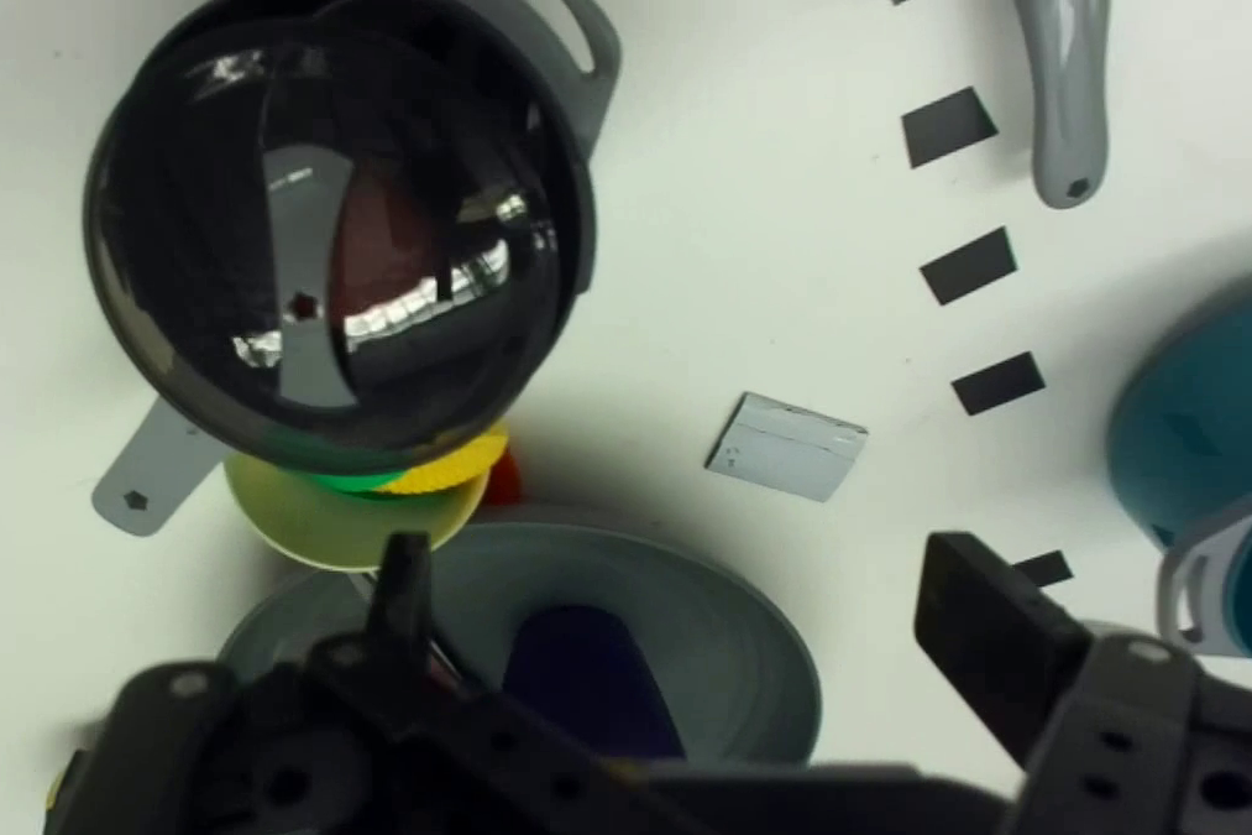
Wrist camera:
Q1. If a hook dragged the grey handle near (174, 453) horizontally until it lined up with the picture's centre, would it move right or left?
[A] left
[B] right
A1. [B] right

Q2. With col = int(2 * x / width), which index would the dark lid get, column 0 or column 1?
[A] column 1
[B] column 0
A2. [B] column 0

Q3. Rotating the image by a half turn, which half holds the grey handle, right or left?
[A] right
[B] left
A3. [A] right

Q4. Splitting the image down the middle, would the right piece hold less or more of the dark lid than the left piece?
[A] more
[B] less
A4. [B] less

